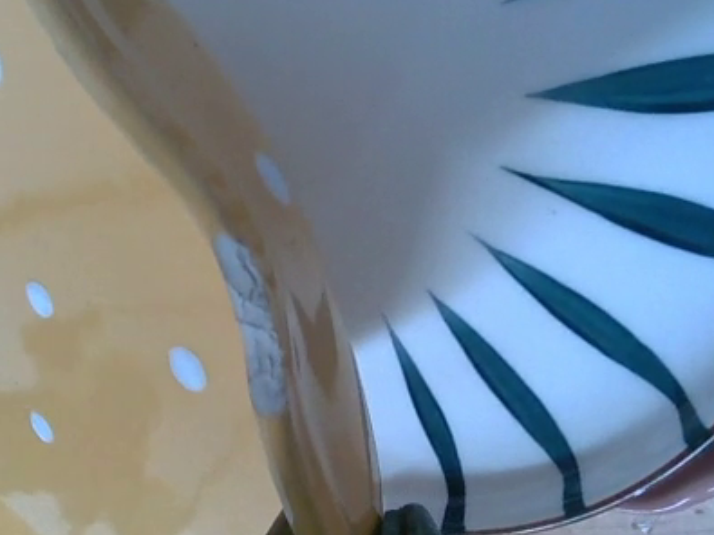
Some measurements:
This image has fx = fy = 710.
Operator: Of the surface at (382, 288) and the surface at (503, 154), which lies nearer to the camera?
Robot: the surface at (503, 154)
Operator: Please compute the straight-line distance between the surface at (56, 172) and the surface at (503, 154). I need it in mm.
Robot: 77 mm
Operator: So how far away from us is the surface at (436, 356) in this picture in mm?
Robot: 151 mm
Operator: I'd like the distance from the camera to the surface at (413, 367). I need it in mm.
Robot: 156 mm
